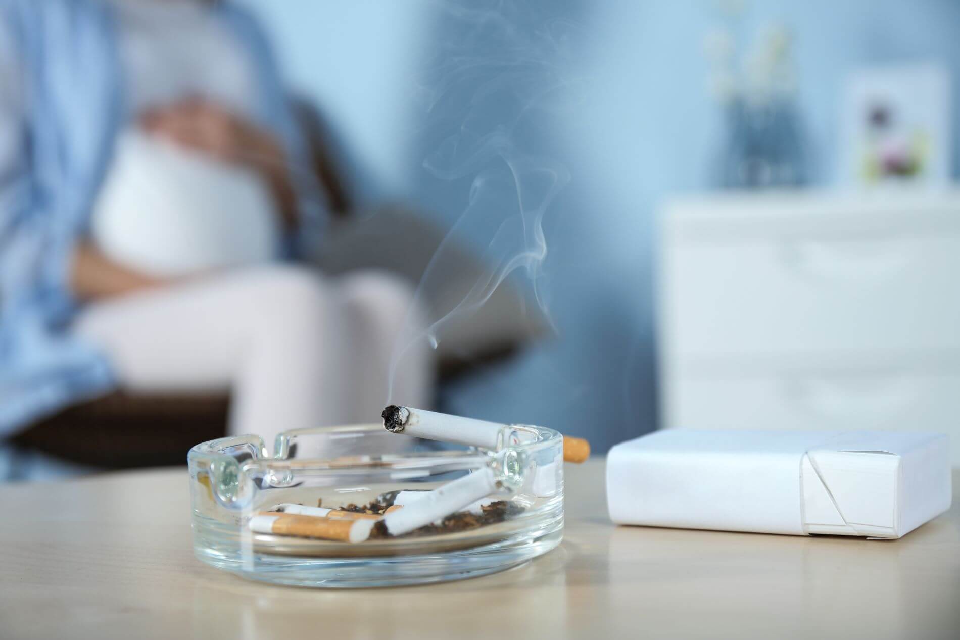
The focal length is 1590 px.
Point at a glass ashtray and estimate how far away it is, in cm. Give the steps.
Location: (370, 493)
Endpoints: (191, 507), (563, 502)
Span in pixels = sqrt((563 - 191)^2 + (507 - 502)^2) = 372 px
True span: about 9.6 cm
Depth = focal length * true span / span in pixels = 1590 * 9.6 / 372 = 41.0 cm
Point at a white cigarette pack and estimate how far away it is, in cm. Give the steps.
Location: (779, 481)
Endpoints: (607, 481), (950, 481)
Span in pixels = 950 - 607 = 343 px
True span: about 9.7 cm
Depth = focal length * true span / span in pixels = 1590 * 9.7 / 343 = 45.0 cm
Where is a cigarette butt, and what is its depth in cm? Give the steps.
Location: (312, 527)
Endpoints: (249, 522), (371, 531)
Span in pixels = sqrt((371 - 249)^2 + (531 - 522)^2) = 122 px
True span: about 3.1 cm
Depth = focal length * true span / span in pixels = 1590 * 3.1 / 122 = 40.4 cm
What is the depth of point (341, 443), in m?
0.492
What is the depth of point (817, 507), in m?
0.443
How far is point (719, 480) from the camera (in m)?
0.451
